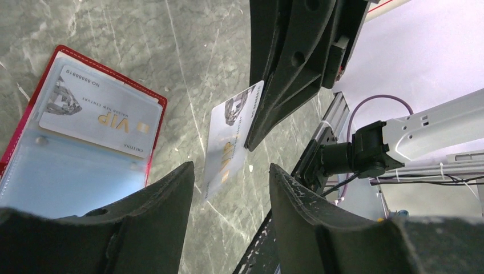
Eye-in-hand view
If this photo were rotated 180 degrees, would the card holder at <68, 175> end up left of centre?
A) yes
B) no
B) no
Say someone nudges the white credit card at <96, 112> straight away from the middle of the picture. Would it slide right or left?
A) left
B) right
A) left
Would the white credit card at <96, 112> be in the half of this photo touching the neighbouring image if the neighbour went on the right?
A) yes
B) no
B) no
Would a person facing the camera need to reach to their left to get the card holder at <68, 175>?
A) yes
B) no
B) no
